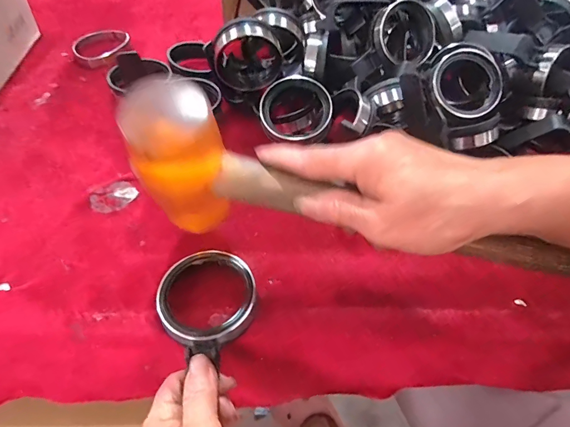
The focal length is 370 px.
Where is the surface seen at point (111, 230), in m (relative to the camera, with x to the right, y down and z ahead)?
(-0.150, 0.015, 0.323)

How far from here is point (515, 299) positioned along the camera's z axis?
0.964ft

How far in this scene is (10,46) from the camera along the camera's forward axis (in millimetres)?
456

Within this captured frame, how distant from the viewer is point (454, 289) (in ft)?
0.972

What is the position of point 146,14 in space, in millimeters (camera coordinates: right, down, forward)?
(-216, -312, 584)

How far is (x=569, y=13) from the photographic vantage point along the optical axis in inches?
18.04

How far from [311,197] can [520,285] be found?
0.649ft

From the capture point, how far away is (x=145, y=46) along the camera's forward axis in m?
0.520

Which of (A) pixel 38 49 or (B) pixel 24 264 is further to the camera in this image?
(A) pixel 38 49

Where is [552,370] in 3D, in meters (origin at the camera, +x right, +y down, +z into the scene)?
(0.254, 0.149, 0.343)

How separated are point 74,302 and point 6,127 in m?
0.241

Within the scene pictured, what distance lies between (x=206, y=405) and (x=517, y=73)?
458 millimetres

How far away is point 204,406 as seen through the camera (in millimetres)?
217

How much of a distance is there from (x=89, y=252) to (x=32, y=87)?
270 mm

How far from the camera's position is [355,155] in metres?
0.199

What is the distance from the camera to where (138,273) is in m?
0.301

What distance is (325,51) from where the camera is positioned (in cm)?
40.8

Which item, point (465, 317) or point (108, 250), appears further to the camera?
point (108, 250)

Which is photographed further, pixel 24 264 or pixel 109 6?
pixel 109 6

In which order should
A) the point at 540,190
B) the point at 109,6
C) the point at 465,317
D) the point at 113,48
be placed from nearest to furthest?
the point at 540,190, the point at 465,317, the point at 113,48, the point at 109,6

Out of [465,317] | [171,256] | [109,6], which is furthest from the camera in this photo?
[109,6]

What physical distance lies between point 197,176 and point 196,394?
0.133 meters

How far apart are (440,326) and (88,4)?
0.677 m
